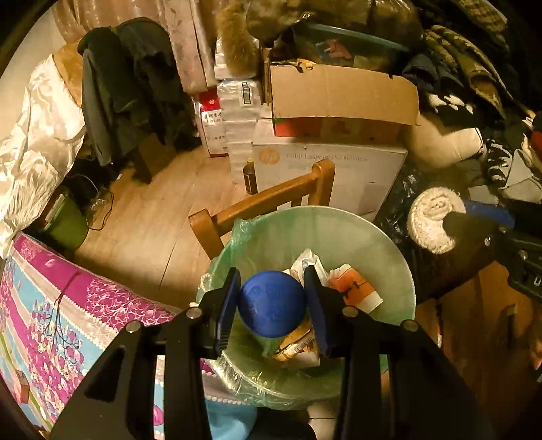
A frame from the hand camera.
What depth does the camera see the orange-and-white wrapper at x=354, y=288 at? Roughly is fine.
=> roughly 28 cm
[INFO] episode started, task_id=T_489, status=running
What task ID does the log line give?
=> The task ID in the log line is T_489.
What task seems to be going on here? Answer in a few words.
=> Dropping trash into a bin
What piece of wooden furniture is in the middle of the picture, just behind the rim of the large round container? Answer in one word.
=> Chair
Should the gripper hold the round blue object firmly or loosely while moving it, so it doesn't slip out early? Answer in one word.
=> Firmly
What's the length of the vector from the wooden chair at x=267, y=202 to the bin at x=389, y=244? Roughly is fine.
=> roughly 19 cm
